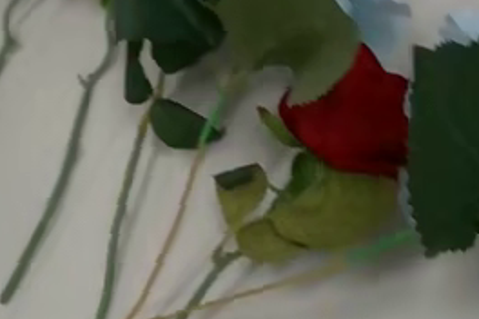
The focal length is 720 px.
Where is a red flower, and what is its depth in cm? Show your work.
Pixel: (352, 111)
Edges: (319, 158), (401, 76)
Apparent size = sqrt((401 - 319)^2 + (158 - 76)^2) = 116 px
True size ≈ 6.2 cm
Distance = focal length * true size / apparent size = 720 * 6.2 / 116 = 38.5 cm
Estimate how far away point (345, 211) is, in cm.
37.4
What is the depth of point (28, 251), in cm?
48.5
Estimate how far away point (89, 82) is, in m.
0.516
